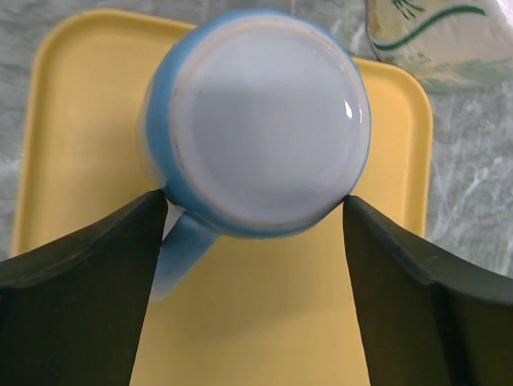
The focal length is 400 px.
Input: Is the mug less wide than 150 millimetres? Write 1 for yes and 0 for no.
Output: 1
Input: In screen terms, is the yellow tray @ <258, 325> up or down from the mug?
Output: down
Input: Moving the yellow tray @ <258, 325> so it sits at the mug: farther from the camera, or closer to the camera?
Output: closer
